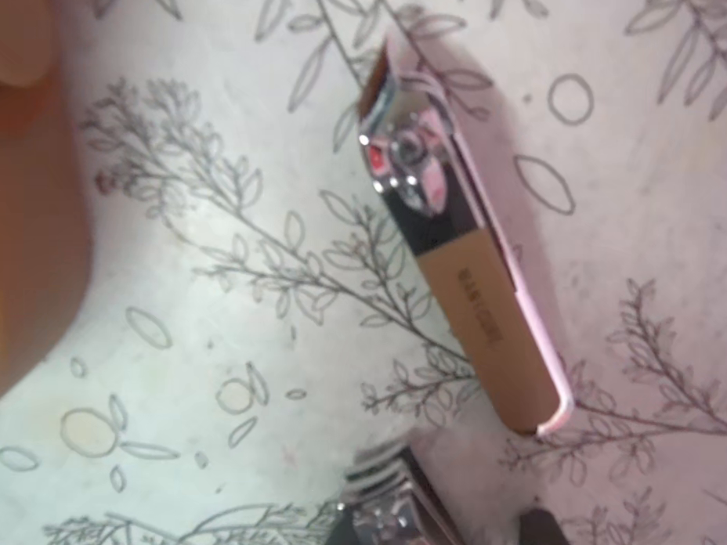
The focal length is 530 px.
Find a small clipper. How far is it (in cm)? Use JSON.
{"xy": [421, 168], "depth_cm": 6.2}
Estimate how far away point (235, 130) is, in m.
0.072
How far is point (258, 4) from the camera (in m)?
0.067
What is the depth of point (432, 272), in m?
0.069
